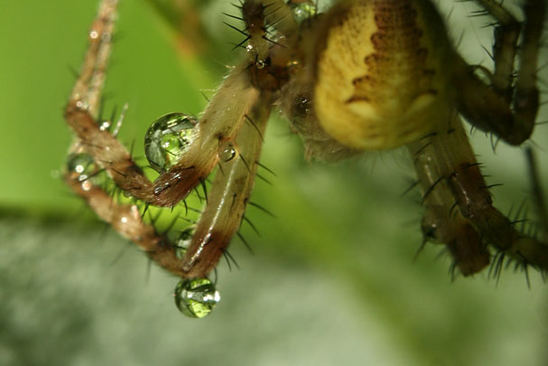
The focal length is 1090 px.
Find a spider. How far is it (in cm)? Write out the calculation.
Pixel: (324, 102)
Edges: (68, 160), (537, 55)
Size in the image = sqrt((537 - 68)^2 + (160 - 55)^2) = 481 px
Real size: about 1.5 cm
Distance from the camera = focal length * real size / size in the image = 1090 * 1.5 / 481 = 3.4 cm
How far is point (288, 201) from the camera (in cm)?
3.8
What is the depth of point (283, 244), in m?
0.038
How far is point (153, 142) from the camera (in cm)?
3.3
